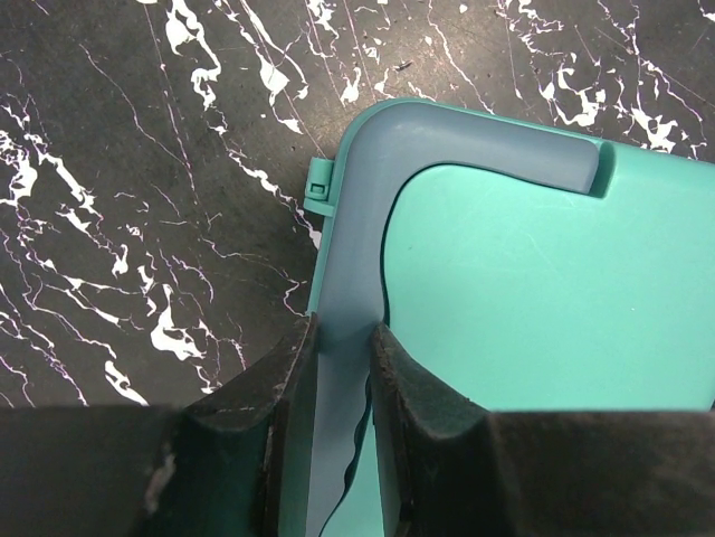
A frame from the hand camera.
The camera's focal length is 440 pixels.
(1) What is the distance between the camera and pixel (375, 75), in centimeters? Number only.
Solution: 26.9
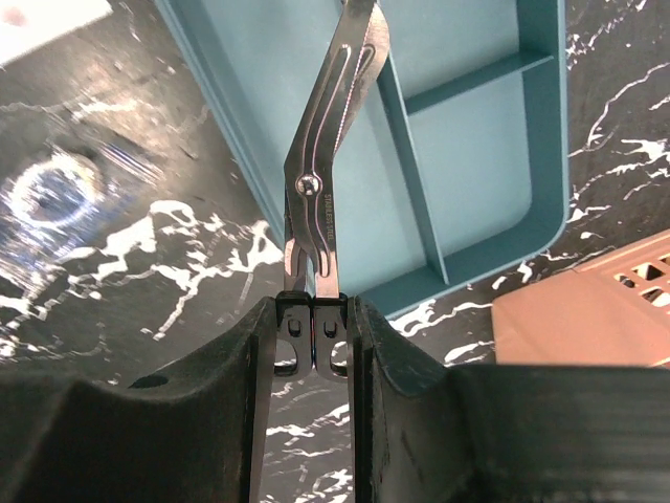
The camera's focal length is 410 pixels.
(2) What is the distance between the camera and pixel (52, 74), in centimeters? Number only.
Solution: 17.0
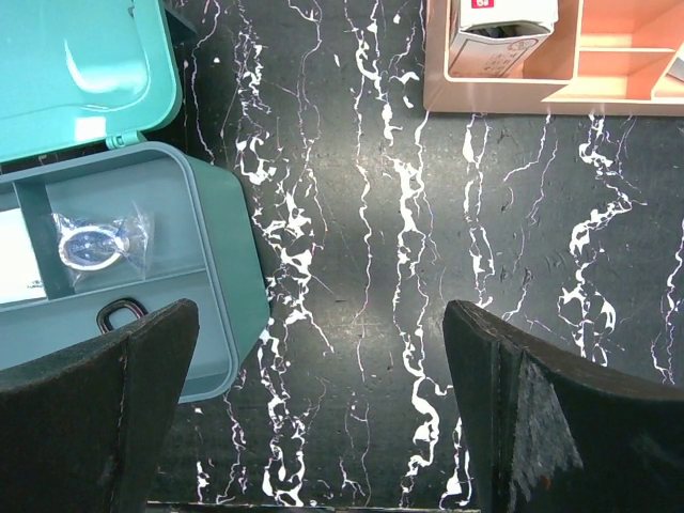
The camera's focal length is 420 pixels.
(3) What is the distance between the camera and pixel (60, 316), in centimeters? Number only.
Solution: 27.9
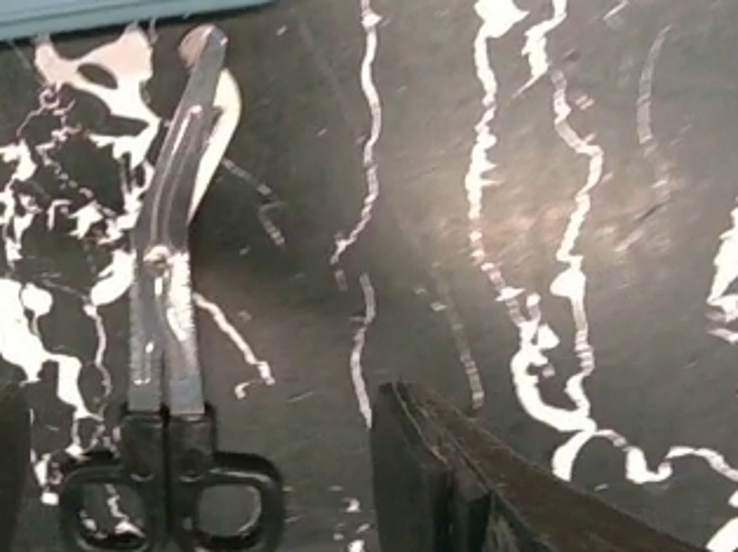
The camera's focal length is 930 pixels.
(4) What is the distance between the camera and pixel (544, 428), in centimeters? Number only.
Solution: 25.3
